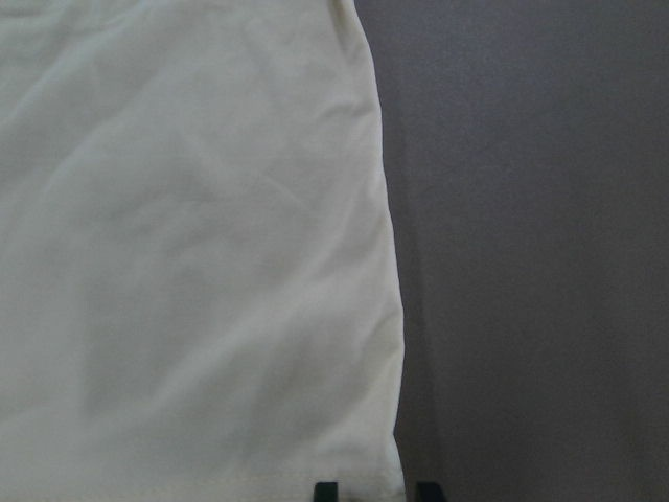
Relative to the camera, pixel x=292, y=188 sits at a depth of 7 inches.
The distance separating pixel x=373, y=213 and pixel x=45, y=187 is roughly 5 inches.
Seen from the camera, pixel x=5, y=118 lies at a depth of 8 inches.
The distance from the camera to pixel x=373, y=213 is 7 inches.
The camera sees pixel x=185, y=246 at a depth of 7 inches.
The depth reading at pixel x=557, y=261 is 7 inches.
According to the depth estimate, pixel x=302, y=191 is 7 inches from the camera.
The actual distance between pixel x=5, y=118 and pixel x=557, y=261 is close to 9 inches.
